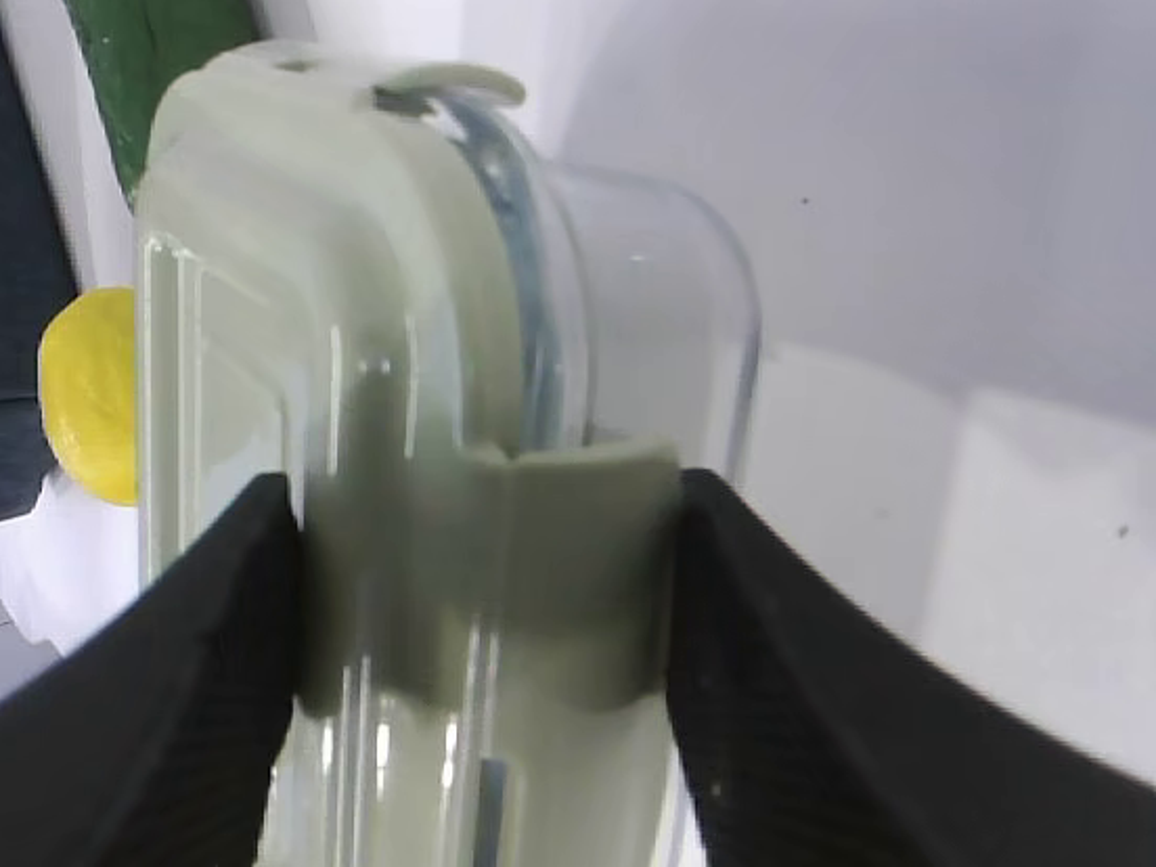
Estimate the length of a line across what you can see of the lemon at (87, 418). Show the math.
True size: about 6.1 cm
Endpoints: (85, 292), (89, 493)
Apparent size = sqrt((89 - 85)^2 + (493 - 292)^2) = 201 px
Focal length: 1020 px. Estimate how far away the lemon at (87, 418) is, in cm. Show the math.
Distance = focal length * true size / apparent size = 1020 * 6.1 / 201 = 31.0 cm
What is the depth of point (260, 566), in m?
0.100
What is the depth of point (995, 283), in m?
0.128
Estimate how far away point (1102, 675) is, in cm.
12.2
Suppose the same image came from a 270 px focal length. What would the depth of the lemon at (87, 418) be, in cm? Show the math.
Distance = focal length * true size / apparent size = 270 * 6.1 / 201 = 8.2 cm
